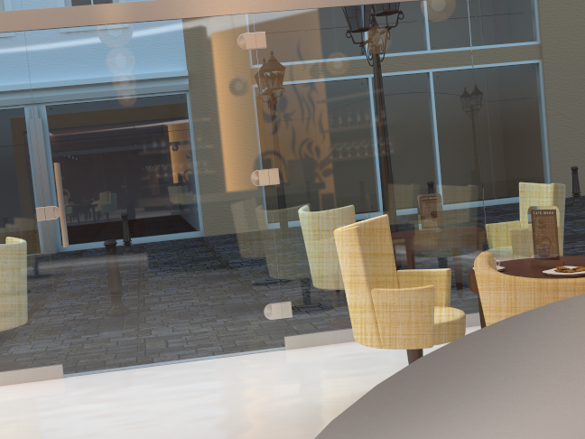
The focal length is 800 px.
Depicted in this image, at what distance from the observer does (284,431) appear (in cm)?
417

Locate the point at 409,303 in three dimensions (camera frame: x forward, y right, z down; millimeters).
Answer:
(4211, 605, 439)

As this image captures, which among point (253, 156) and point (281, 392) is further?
point (253, 156)

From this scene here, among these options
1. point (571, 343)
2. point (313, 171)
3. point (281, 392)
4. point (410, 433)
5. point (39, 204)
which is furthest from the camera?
point (313, 171)

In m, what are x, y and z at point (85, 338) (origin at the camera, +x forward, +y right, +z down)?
(5.73, -1.50, 0.86)

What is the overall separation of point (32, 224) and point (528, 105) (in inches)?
151

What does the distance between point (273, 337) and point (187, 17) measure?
7.97 feet

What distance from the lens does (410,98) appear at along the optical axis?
6.09 m

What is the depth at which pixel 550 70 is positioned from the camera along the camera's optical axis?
20.6ft

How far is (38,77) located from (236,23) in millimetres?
1471

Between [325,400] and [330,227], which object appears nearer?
[325,400]

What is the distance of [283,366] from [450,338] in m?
1.54

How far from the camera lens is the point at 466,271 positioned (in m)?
6.24

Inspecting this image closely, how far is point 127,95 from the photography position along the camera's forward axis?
5.70m

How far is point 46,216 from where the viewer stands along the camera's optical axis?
18.5ft

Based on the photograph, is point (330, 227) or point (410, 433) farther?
point (330, 227)

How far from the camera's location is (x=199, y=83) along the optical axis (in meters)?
5.79

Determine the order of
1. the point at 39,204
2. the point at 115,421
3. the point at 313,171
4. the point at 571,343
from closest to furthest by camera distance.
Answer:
the point at 571,343, the point at 115,421, the point at 39,204, the point at 313,171

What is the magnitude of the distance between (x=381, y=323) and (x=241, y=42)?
8.37 ft

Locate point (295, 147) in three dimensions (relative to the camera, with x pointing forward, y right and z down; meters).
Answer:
(5.95, 0.02, -0.53)

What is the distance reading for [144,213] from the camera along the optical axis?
227 inches

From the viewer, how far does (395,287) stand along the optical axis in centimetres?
486

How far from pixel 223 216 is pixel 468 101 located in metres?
2.06
